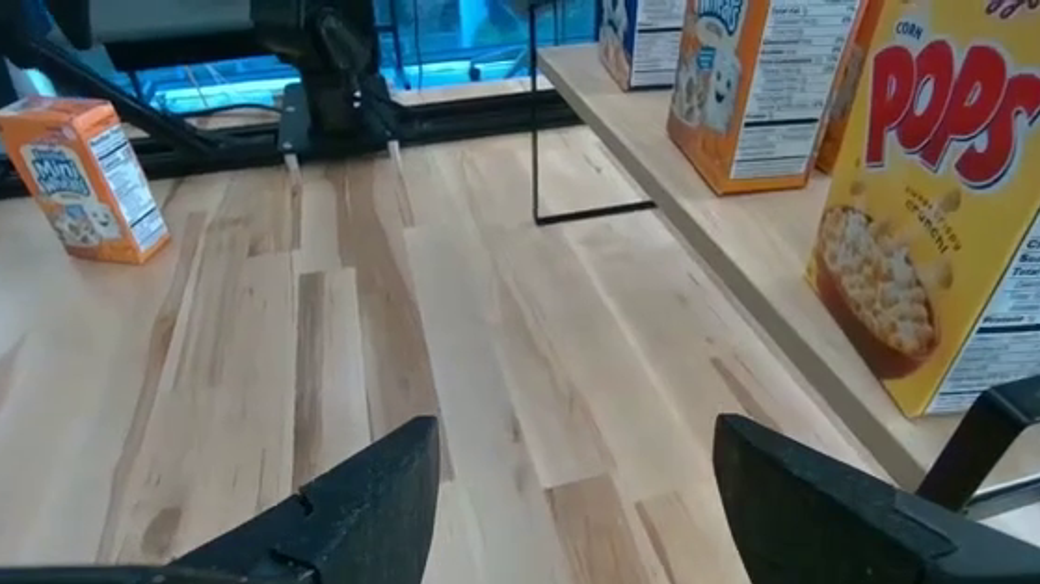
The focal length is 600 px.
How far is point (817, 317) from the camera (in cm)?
20.4
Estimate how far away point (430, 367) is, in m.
0.401
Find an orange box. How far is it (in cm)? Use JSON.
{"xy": [62, 136], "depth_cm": 43.3}
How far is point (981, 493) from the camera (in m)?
0.149
